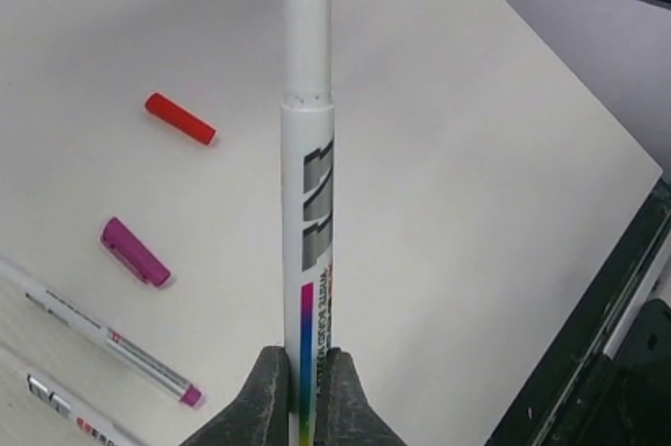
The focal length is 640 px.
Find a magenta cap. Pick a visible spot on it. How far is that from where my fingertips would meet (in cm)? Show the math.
Where the fingertips would meet: at (344, 372), depth ≈ 14.9 cm
Magenta cap: at (120, 241), depth ≈ 32.9 cm
Ahead = object depth - fingertip depth = 32.9 - 14.9 = 18.0 cm
Right of the fingertips ≈ -11.3 cm
Down from the fingertips ≈ -4.4 cm
Distance = √(ahead² + right² + down²) = √(18.0² + (-11.3)² + (-4.4)²) = 21.7 cm
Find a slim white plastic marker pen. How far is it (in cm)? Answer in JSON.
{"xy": [305, 122], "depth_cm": 11.2}
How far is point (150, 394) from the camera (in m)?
0.314
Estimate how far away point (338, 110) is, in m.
0.444
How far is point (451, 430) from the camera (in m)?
0.385
